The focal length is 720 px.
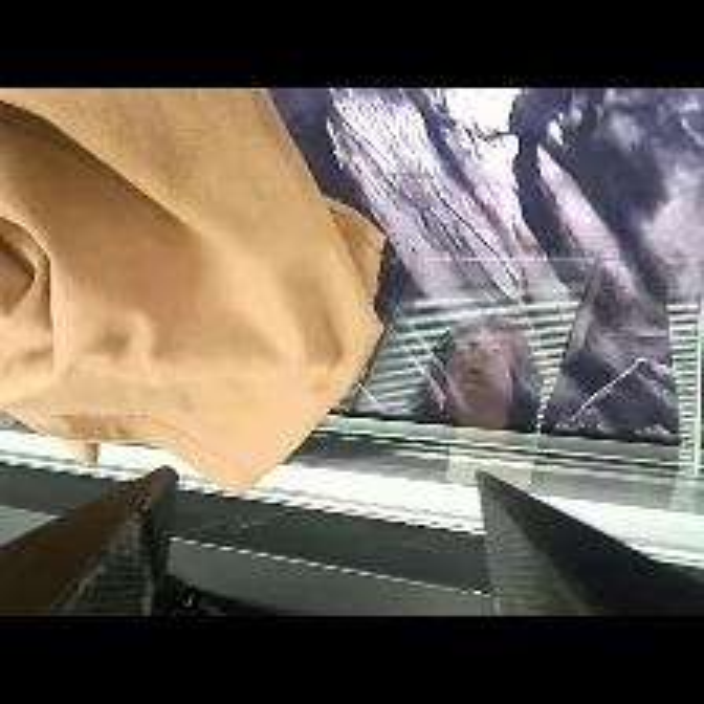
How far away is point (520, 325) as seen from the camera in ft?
0.998

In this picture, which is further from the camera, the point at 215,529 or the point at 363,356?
the point at 215,529

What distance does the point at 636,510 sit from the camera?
1.189ft

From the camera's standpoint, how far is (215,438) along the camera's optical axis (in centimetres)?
40.2

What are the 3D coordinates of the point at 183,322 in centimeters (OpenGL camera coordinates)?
(-5.7, 3.2, -33.4)

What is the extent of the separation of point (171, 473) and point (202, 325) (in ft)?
0.598

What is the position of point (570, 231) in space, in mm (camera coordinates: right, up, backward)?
(97, 59, -265)

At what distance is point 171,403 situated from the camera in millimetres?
382

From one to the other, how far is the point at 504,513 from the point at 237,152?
0.185 meters

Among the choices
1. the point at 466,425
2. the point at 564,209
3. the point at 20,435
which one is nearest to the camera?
the point at 564,209

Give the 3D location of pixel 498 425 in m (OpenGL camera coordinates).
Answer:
(0.094, -0.017, -0.353)

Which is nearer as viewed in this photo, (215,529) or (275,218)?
(275,218)

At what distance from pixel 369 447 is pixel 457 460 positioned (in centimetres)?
4.8

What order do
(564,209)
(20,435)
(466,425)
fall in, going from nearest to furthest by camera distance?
1. (564,209)
2. (466,425)
3. (20,435)

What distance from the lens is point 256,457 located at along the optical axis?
15.74 inches

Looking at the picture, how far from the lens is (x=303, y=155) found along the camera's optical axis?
0.276 m

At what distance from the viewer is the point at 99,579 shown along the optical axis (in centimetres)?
11.9

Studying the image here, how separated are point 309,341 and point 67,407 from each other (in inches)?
5.52

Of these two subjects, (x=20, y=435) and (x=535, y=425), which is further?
(x=20, y=435)

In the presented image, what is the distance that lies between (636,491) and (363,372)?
146 mm

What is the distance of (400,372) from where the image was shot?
0.348m

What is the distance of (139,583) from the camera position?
141mm

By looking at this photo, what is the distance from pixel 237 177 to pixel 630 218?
0.146 meters
